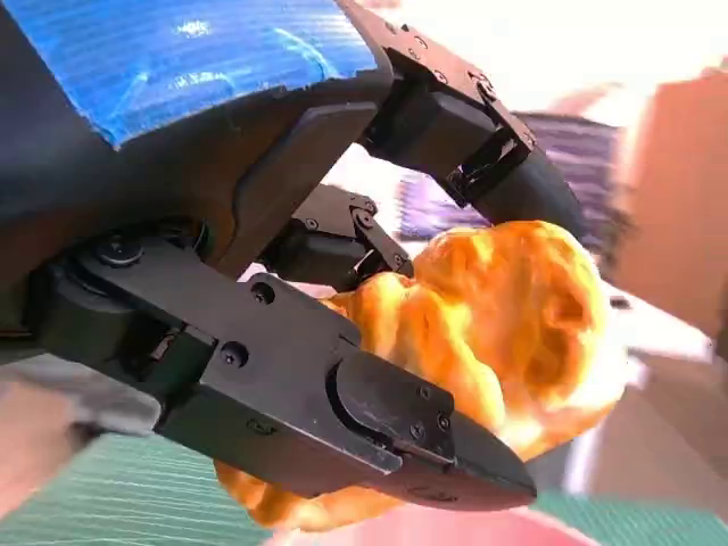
**Question:** Could you estimate how far the surface at (180, 505) is from the camera? [cm]
**Answer:** Roughly 33.8 centimetres from the viewpoint.

**Question:** Looking at this photo, what's the depth of the surface at (94, 458)? [cm]
**Answer:** Roughly 37.6 centimetres.

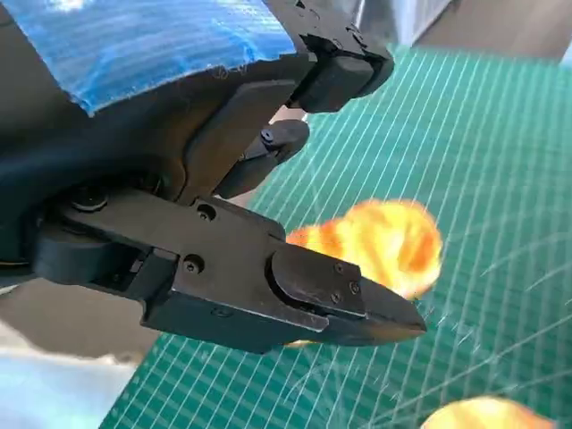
**Question:** Could you estimate how far the surface at (504, 256) is from the camera? [cm]
**Answer:** Roughly 21.3 centimetres from the viewpoint.

**Question:** Looking at this photo, what's the depth of the surface at (524, 96)? [cm]
**Answer:** Roughly 28.8 centimetres.

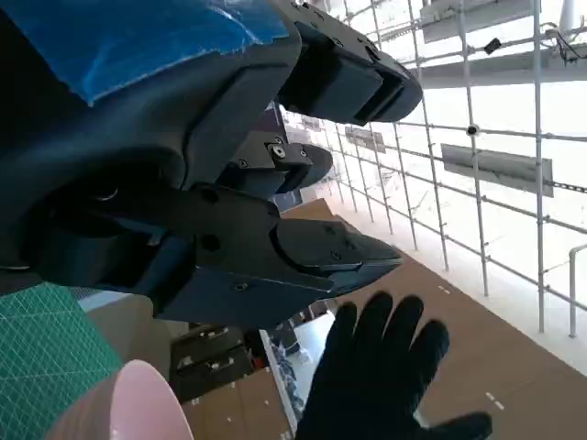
**Question:** Could you estimate how far the surface at (585, 212) is from the camera? [cm]
**Answer:** Roughly 248.2 centimetres from the viewpoint.

**Question:** Looking at this photo, what's the depth of the surface at (585, 171)? [cm]
**Answer:** Roughly 237.8 centimetres.

